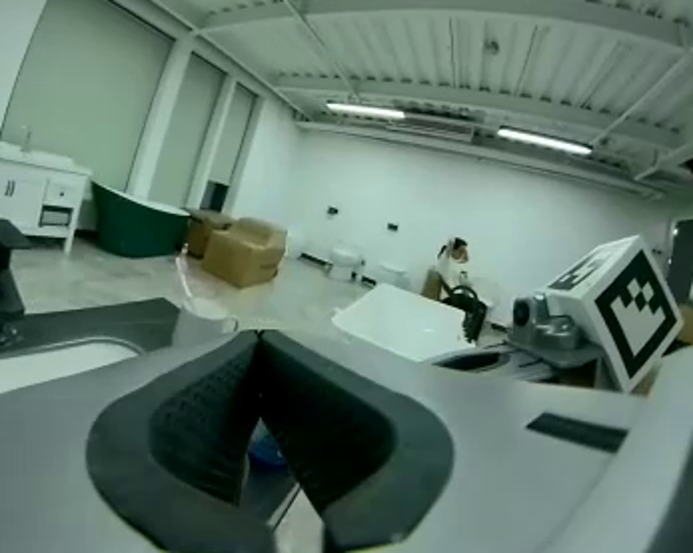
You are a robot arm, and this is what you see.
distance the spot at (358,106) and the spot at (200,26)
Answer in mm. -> Approximately 2616 millimetres.
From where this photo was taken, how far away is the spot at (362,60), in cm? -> Approximately 332.3 centimetres.
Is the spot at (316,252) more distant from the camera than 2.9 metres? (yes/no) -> Yes.
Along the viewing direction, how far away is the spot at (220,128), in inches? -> Approximately 148.7 inches.
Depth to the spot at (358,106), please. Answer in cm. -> Approximately 422.8 centimetres.
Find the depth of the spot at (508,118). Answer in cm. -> Approximately 424.4 centimetres.
